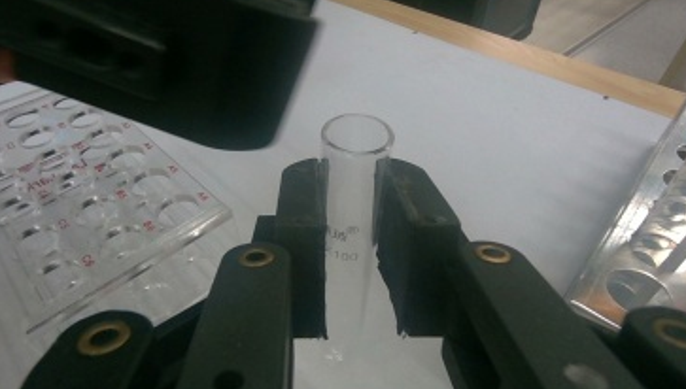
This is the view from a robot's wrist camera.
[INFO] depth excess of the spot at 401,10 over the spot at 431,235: 48.0 cm.
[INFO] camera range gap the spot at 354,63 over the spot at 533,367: 35.5 cm.
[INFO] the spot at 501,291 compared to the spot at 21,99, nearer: The spot at 501,291.
